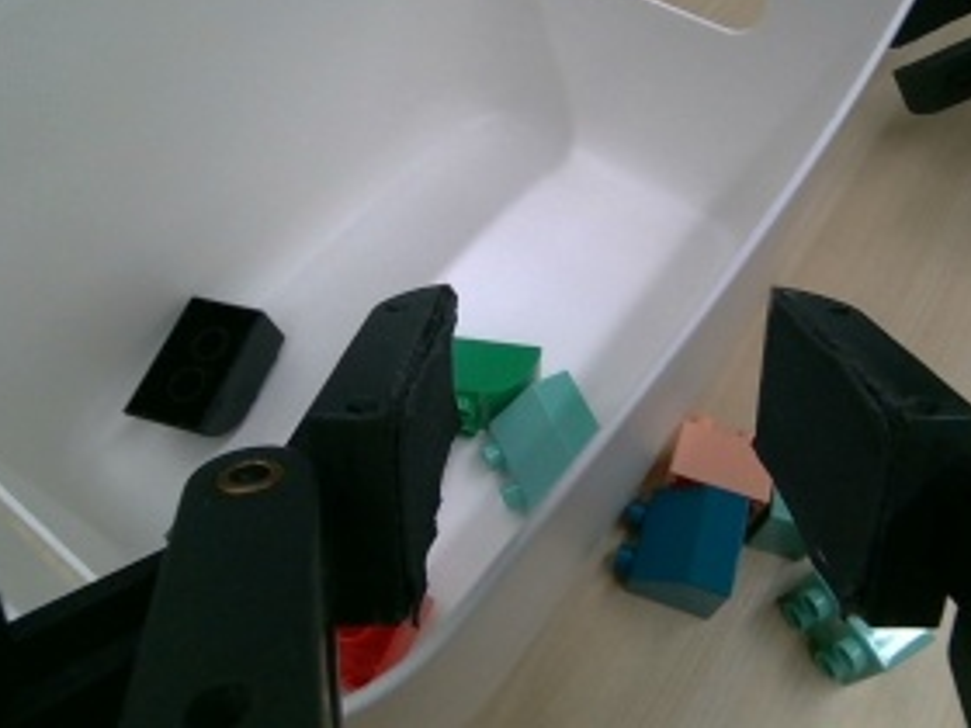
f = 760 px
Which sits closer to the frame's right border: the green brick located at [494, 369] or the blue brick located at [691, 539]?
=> the blue brick
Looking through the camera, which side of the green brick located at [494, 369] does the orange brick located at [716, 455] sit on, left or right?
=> right
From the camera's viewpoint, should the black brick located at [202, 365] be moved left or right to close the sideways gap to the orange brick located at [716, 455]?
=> right
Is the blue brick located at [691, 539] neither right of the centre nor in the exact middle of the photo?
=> no
